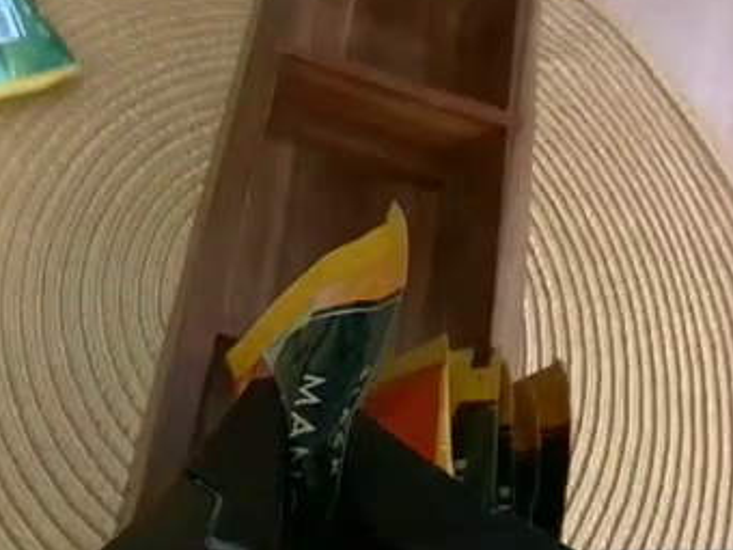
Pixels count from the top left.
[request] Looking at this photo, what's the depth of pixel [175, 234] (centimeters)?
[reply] approximately 20.3 centimeters
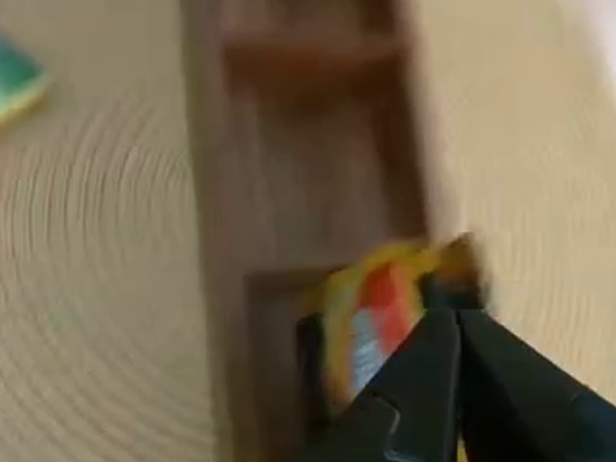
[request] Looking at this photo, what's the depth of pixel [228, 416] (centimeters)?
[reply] approximately 23.2 centimeters
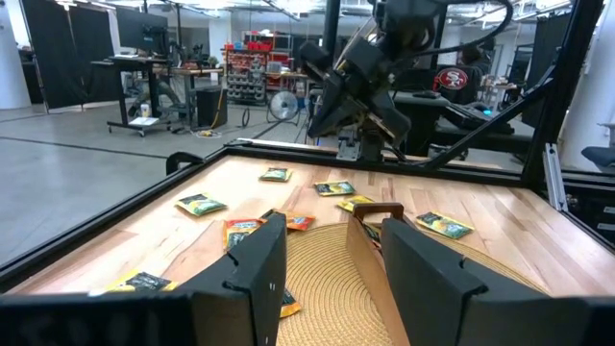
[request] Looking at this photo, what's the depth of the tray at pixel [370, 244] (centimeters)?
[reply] approximately 34.3 centimeters
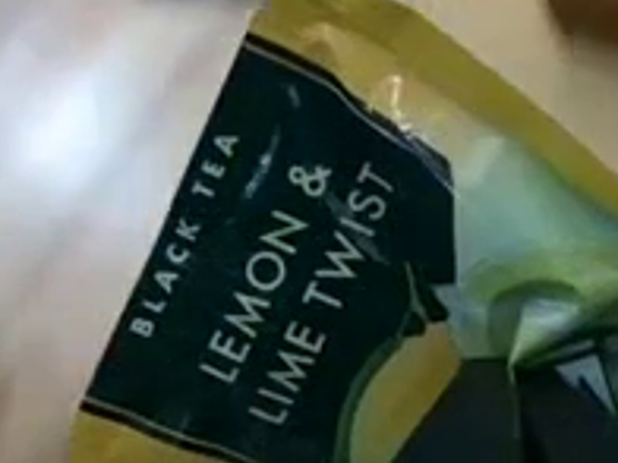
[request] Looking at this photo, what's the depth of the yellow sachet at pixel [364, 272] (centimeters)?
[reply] approximately 10.6 centimeters
